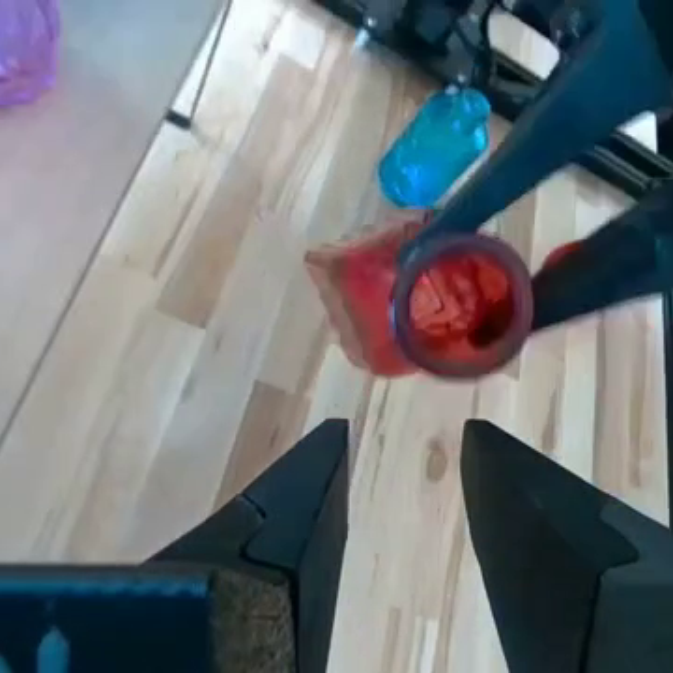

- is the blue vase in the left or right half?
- right
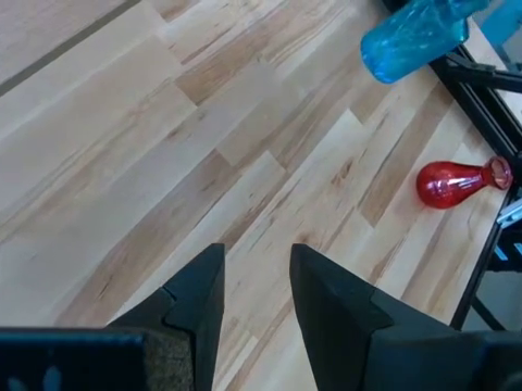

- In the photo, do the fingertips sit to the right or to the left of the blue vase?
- left
